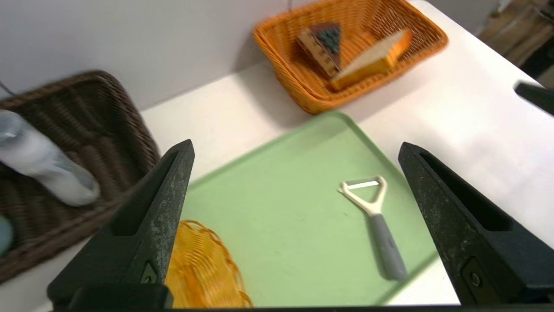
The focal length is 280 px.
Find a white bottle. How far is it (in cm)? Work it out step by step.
Location: (31, 154)
Edges: (31, 176), (55, 145)
Size in pixels = √((55 - 31)² + (176 - 145)²) = 39 px
Physical size ≈ 4.1 cm
Depth = focal length × physical size / size in pixels = 280 × 4.1 / 39 = 29.4 cm
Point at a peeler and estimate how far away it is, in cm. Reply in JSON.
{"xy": [393, 262], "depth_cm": 34.8}
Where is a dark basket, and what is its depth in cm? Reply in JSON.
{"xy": [79, 109], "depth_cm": 37.7}
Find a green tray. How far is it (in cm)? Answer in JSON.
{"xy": [289, 225], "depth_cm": 38.5}
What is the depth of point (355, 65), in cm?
45.4
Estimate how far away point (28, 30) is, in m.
0.29
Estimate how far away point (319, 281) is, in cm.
35.2
